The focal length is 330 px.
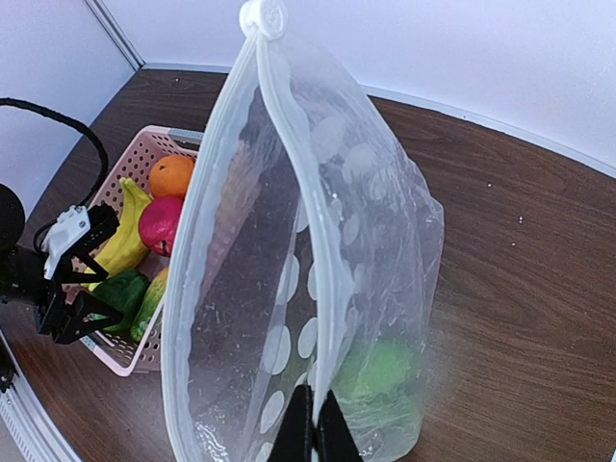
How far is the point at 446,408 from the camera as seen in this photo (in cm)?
27.4

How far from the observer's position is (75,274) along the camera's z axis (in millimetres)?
311

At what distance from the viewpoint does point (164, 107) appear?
581mm

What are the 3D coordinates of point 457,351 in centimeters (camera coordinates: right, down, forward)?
(14.9, 12.6, 29.7)

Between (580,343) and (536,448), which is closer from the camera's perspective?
(536,448)

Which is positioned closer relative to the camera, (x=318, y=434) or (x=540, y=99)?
(x=318, y=434)

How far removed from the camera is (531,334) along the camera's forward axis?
28.3 centimetres

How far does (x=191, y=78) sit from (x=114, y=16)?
1.043ft

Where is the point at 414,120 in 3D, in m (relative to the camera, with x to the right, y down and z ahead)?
(0.144, -0.154, 0.432)

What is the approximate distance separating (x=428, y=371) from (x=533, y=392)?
12.2 centimetres

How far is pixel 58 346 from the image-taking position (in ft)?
1.305

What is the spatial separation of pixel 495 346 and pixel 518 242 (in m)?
0.125

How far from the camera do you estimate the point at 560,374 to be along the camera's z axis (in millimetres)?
255

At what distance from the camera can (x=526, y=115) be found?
1.222 feet

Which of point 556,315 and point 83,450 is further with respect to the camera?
point 83,450

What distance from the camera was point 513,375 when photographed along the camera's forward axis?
270 millimetres

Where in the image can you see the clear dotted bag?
[375, 221]

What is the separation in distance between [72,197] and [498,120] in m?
0.774
